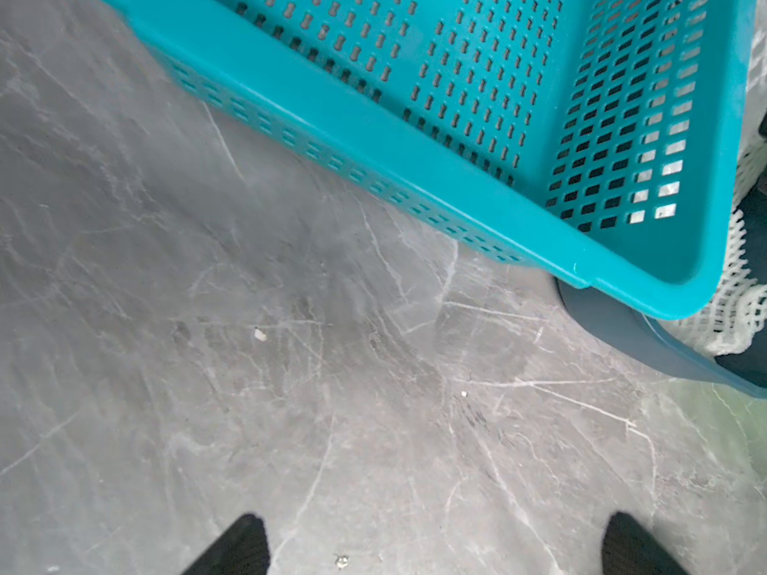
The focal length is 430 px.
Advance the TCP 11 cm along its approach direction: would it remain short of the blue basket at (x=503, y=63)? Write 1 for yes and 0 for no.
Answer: 1
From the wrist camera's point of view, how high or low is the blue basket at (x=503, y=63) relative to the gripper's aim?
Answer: 8.9 cm up.
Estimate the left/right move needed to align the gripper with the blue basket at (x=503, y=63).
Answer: 3.8 cm to the right.
